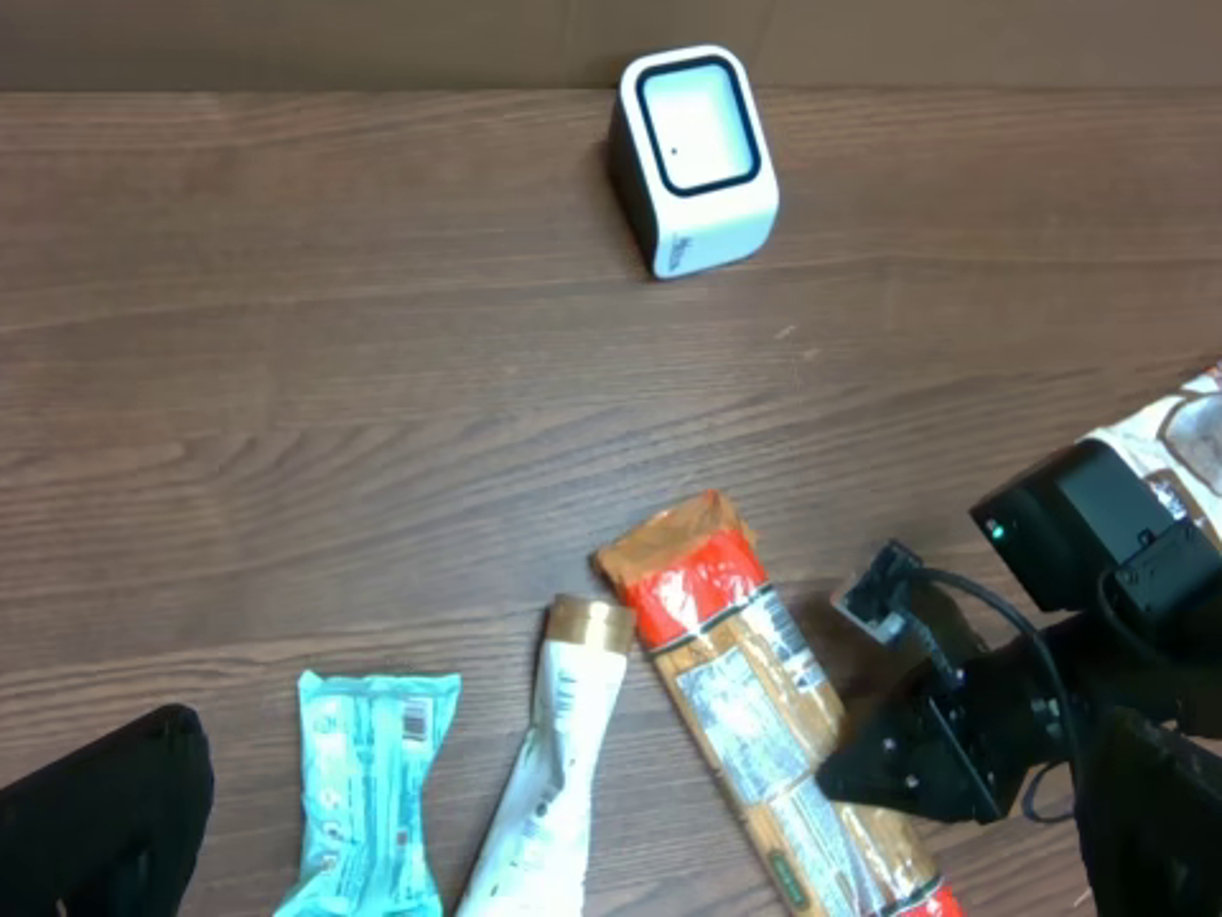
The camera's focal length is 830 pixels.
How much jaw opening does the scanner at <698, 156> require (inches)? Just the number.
4.0
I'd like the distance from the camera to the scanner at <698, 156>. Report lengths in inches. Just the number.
20.9
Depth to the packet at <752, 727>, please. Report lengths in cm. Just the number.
46.8
